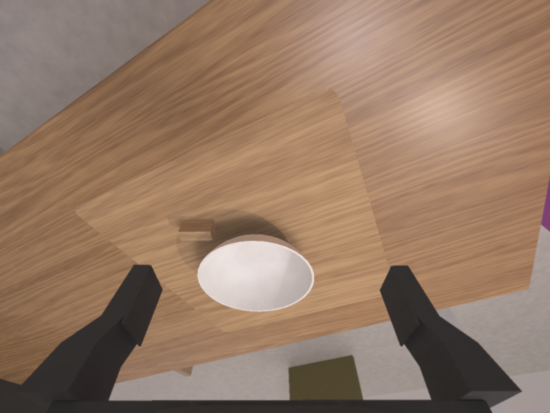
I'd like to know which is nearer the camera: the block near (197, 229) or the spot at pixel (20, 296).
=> block near (197, 229)
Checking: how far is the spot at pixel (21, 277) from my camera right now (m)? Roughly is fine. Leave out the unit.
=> 0.44
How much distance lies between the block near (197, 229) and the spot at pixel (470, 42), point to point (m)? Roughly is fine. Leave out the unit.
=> 0.35
